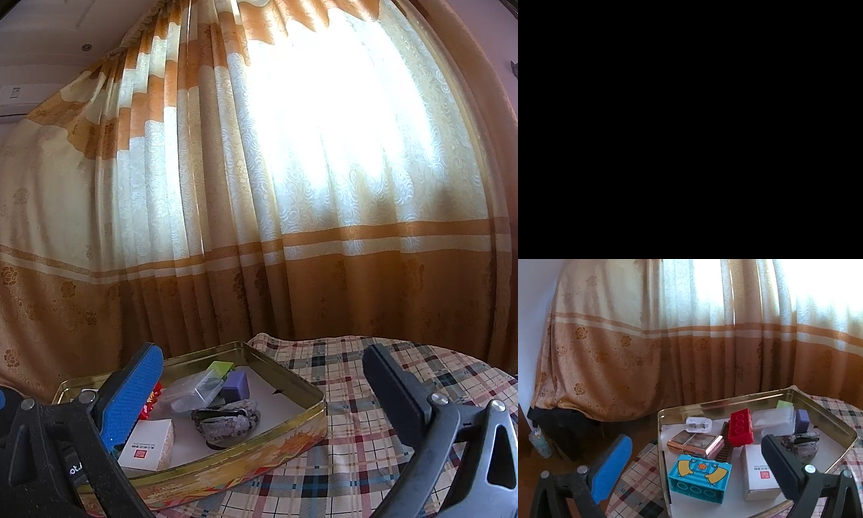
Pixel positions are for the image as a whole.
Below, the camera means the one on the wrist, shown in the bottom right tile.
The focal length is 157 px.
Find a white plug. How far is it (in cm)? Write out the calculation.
Pixel: (699, 424)
Edges: (685, 424), (712, 425)
Size in pixels = √((712 - 685)² + (425 - 424)²) = 27 px
Actual size ≈ 3.9 cm
Depth = focal length × actual size / size in pixels = 157 × 3.9 / 27 = 22.7 cm
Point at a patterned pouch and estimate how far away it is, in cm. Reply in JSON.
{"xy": [802, 446], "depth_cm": 16.6}
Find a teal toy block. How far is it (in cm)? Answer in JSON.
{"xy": [699, 478], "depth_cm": 14.3}
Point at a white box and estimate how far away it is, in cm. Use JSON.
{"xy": [759, 472], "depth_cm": 14.8}
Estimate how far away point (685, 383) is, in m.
1.160
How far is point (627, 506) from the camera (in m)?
0.136
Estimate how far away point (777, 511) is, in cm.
9.0
